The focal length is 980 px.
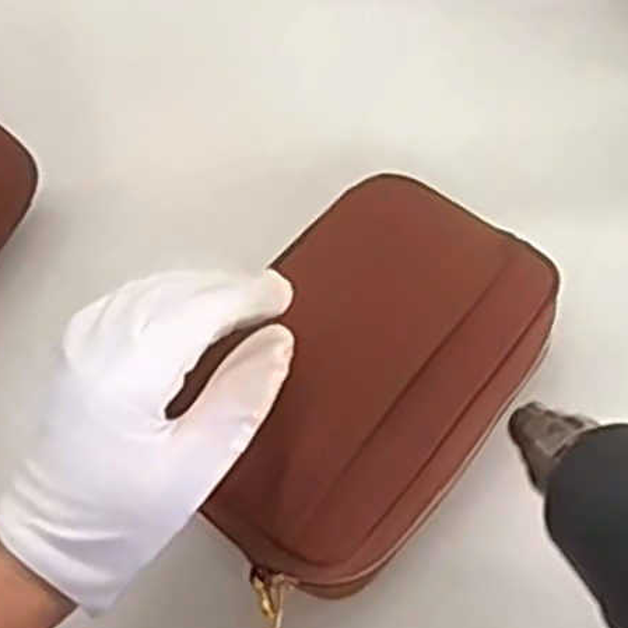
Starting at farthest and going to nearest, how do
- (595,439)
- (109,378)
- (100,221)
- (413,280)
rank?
(100,221), (413,280), (109,378), (595,439)

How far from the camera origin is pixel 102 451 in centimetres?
37.5

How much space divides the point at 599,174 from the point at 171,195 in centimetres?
26.3

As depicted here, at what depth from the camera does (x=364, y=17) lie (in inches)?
25.75

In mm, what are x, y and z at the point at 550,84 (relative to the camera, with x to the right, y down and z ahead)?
(151, -147, 608)

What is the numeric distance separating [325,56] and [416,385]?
291 millimetres

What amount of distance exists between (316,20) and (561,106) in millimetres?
180

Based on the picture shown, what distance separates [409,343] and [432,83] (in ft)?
0.785

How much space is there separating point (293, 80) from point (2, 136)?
0.627 ft

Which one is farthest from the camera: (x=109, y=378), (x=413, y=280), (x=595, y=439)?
(x=413, y=280)

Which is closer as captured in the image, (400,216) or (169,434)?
(169,434)

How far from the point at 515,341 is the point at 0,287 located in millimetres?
297

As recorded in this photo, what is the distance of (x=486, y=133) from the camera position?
60.2 cm

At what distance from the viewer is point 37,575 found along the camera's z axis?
1.257 feet

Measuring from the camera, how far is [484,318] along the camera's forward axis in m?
0.455

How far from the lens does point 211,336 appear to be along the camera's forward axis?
1.259 feet

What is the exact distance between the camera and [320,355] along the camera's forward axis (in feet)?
1.449

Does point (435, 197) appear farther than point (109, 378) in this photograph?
Yes

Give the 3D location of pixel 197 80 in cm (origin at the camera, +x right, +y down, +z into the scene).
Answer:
(-7.7, -15.5, 64.8)

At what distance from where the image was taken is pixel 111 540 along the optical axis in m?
0.376

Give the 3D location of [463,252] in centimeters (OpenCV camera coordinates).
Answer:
(7.2, -3.0, 47.0)

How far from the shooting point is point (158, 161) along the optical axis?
2.041ft
